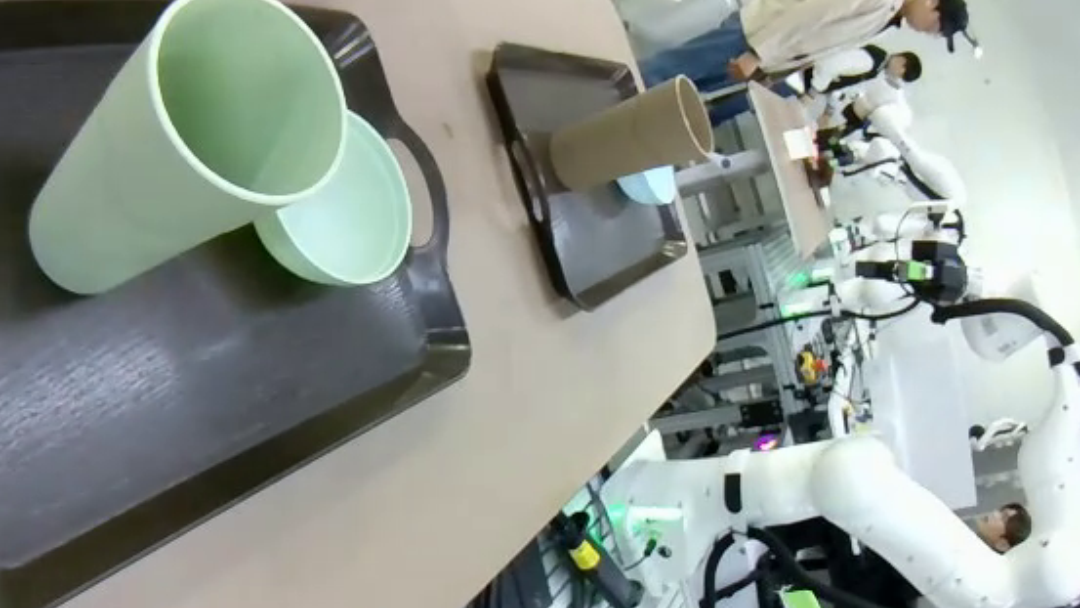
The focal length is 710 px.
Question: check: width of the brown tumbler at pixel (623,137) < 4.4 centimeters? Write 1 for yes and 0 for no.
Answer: 0

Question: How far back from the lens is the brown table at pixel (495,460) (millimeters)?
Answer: about 578 millimeters

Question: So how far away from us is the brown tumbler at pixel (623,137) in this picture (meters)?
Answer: about 0.678 meters

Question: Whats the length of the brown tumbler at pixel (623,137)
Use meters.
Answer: about 0.174 meters

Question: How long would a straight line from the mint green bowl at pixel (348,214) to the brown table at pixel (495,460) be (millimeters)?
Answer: about 241 millimeters

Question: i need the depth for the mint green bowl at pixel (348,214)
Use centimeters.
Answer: about 43.5 centimeters

